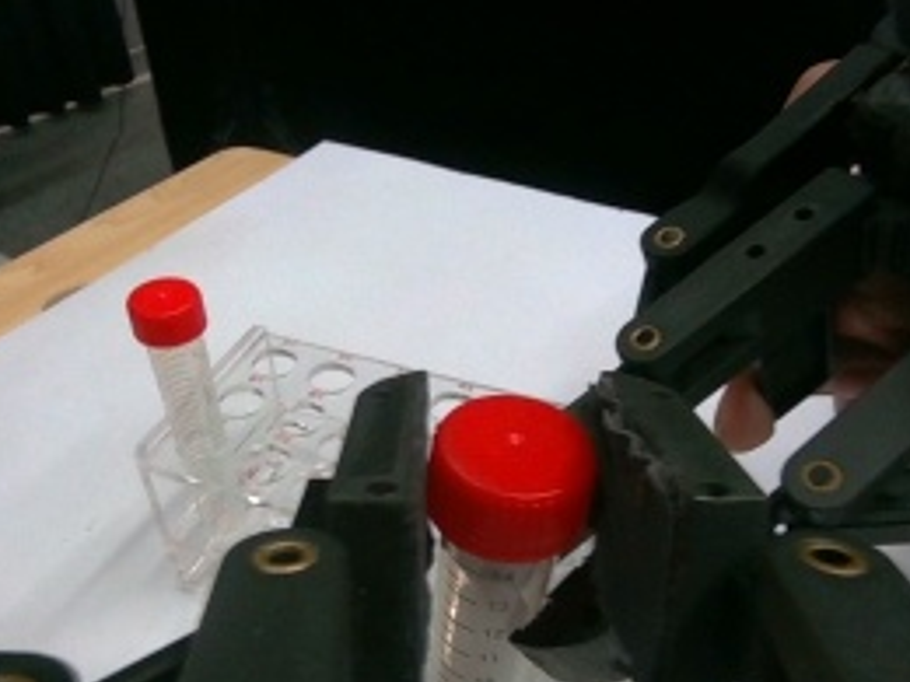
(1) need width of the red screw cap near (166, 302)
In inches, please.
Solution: approximately 0.8 in
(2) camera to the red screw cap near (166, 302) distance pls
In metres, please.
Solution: approximately 0.212 m
